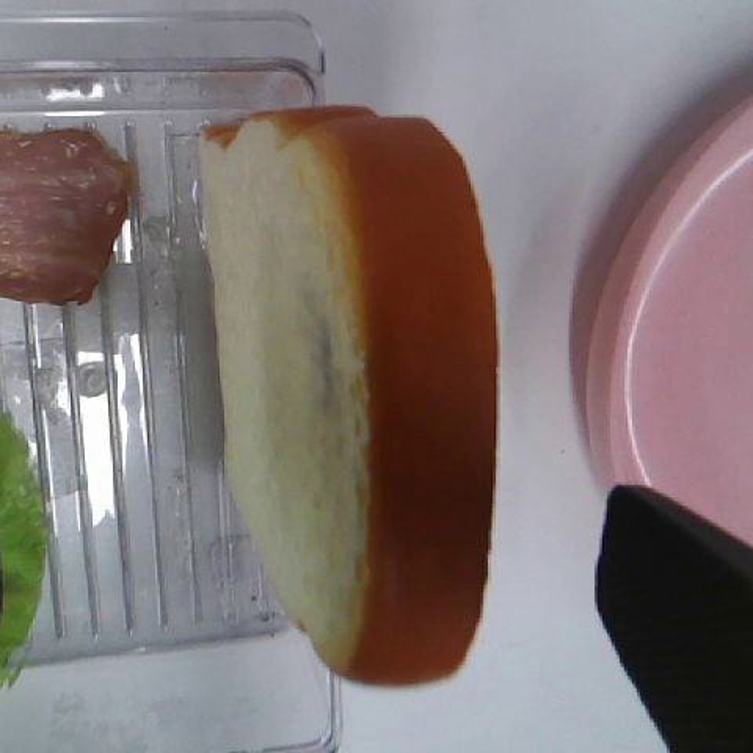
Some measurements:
### How far off are the gripper fingertips from the flat-lying bacon at pixel (13, 215)? In cm, please.
14.5 centimetres

### How much does the wrist need to advance for the fingertips to be even with the plate at pixel (697, 341)? In cm, please.
13.7 centimetres

### lateral delta fingertips to the plate at pixel (697, 341)
In cm, please.
right by 13.4 centimetres

